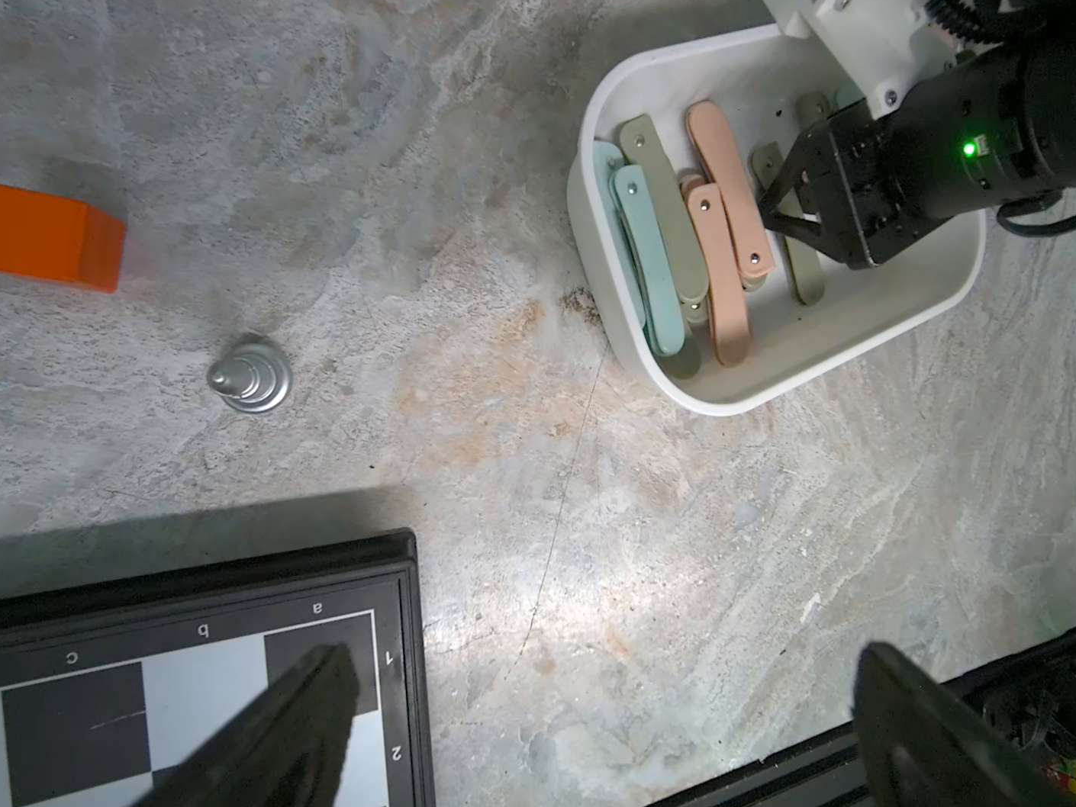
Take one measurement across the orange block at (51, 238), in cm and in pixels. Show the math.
Real size ≈ 2.9 cm
Opposite edges: (44, 279), (59, 196)
Apparent size = sqrt((59 - 44)^2 + (279 - 196)^2) = 84 px
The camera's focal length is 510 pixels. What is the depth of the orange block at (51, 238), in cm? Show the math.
Distance = focal length * real size / apparent size = 510 * 2.9 / 84 = 17.6 cm
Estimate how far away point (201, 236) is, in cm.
22.7
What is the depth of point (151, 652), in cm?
19.0
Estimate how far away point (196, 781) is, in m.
0.064
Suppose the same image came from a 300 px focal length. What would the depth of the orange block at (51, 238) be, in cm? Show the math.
Distance = focal length * real size / apparent size = 300 * 2.9 / 84 = 10.4 cm
